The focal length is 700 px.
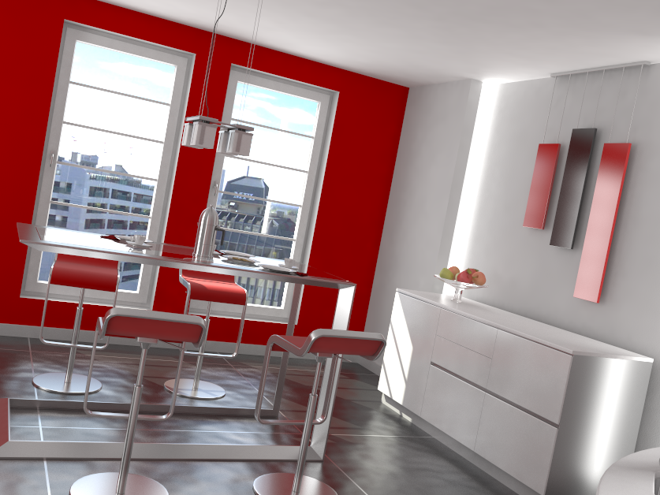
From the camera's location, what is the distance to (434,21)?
4.22 meters

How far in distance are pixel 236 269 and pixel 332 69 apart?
311cm

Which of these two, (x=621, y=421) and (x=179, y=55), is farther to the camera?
(x=179, y=55)

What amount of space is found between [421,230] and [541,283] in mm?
1321

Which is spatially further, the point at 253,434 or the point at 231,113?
the point at 231,113

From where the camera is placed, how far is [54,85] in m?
5.28

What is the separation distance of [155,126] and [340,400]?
8.59 feet

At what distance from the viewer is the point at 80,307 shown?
4.35 m

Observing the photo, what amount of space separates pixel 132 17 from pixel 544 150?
3.24 m

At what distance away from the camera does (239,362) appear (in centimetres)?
575

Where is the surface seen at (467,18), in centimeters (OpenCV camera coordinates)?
(79, -132, 404)

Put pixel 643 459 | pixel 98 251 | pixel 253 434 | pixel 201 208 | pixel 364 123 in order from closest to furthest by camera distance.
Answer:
1. pixel 643 459
2. pixel 98 251
3. pixel 253 434
4. pixel 201 208
5. pixel 364 123

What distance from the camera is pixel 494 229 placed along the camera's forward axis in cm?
540

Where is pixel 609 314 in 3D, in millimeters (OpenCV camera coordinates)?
(1716, 410, 4317)

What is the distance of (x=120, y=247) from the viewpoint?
3.46m

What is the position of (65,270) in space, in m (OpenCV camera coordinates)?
(-1.58, 0.14, 4.16)

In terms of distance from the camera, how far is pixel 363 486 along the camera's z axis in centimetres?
361

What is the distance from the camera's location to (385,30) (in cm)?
462

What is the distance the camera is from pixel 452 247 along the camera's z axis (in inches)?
231

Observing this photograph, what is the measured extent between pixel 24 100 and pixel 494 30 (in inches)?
132

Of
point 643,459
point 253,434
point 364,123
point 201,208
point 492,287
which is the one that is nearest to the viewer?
point 643,459

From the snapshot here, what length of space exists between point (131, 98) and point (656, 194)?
3.87 m

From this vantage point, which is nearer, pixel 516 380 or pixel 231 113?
pixel 516 380
